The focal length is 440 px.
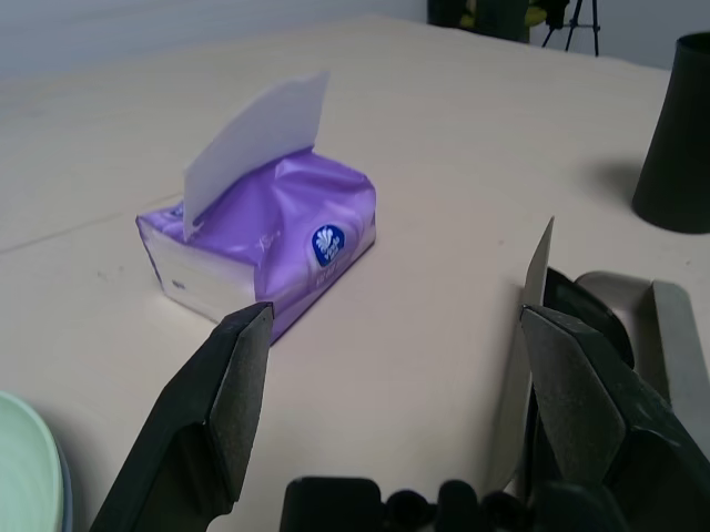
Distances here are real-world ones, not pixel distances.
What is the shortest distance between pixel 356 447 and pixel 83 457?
4.87 inches

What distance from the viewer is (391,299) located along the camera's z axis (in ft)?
0.874

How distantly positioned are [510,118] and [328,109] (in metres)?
0.216

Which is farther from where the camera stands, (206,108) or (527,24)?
(527,24)

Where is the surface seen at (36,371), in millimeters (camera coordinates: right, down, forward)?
(-175, 58, 235)

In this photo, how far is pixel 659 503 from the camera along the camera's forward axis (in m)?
0.066

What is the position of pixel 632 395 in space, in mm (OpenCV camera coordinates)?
(49, 23, 76)

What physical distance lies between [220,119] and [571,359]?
530 mm

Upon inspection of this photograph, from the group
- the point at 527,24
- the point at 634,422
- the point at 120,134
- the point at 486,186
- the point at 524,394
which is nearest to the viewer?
the point at 634,422

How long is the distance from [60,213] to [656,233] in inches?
18.55

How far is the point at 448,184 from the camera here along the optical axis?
1.230ft

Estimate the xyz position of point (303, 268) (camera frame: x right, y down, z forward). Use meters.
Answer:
(-0.028, 0.001, 0.235)

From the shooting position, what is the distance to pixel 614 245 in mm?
297

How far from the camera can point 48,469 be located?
16.1 cm

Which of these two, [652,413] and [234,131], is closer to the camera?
[652,413]

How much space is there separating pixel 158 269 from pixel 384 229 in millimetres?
157

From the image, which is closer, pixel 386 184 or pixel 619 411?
pixel 619 411

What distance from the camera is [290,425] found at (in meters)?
0.203

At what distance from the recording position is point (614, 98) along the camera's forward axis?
1.711 ft

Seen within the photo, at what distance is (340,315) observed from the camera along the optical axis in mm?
258

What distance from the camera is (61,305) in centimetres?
27.7

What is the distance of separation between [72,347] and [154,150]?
286 mm

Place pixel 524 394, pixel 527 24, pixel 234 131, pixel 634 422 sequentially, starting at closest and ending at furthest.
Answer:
pixel 634 422 < pixel 524 394 < pixel 234 131 < pixel 527 24
